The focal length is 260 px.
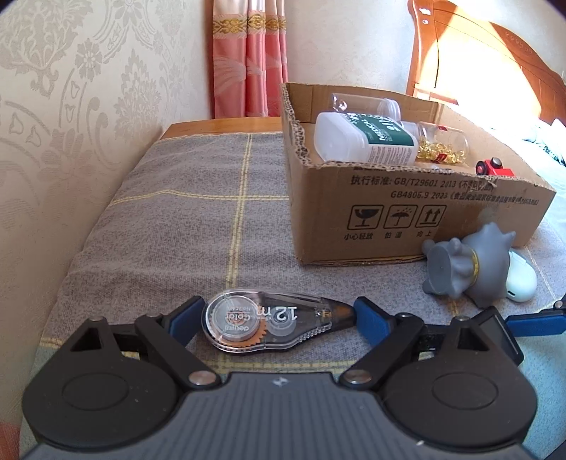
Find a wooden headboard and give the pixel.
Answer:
(495, 63)

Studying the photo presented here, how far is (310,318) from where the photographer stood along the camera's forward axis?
135 mm

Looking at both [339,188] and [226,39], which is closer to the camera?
[339,188]

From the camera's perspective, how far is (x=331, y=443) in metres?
0.038

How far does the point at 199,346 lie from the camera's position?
132 millimetres

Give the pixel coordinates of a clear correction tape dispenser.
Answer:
(272, 323)

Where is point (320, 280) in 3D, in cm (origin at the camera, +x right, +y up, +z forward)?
(2.6, -2.8, 17.0)

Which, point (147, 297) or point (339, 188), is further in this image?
point (147, 297)

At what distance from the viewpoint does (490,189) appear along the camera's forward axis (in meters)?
0.135

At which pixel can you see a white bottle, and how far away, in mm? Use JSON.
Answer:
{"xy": [364, 141], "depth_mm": 194}

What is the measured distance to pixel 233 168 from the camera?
26.3 centimetres

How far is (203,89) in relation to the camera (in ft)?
2.077

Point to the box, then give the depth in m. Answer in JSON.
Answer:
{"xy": [406, 212], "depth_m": 0.146}

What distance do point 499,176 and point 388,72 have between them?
1383 millimetres

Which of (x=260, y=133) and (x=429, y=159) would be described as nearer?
(x=429, y=159)

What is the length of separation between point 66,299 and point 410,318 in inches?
8.41

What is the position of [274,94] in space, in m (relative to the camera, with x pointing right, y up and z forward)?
(-0.023, 0.541, 0.894)

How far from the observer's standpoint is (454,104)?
100.5 centimetres

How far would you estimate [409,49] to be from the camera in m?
1.020

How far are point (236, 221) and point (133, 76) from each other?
254mm

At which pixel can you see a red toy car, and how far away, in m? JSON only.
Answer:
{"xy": [493, 167], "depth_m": 0.180}

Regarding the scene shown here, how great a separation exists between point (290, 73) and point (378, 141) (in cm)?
118.7
